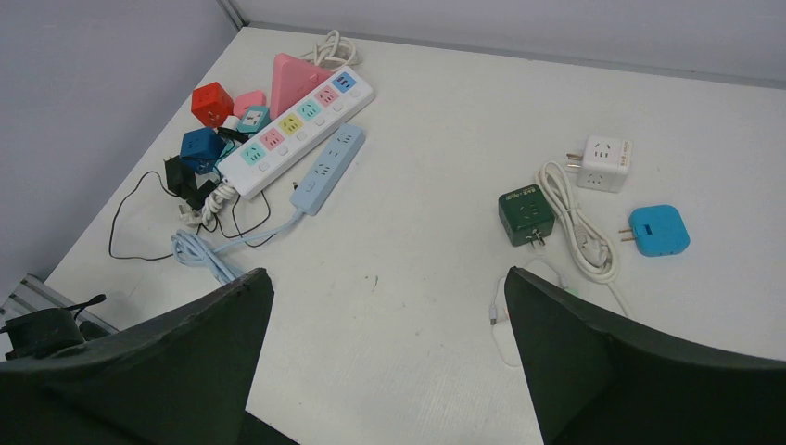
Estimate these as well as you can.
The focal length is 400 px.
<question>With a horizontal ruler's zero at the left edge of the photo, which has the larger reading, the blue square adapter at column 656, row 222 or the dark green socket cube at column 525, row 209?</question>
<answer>The blue square adapter.</answer>
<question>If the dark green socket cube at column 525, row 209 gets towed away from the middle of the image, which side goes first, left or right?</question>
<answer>Right.</answer>
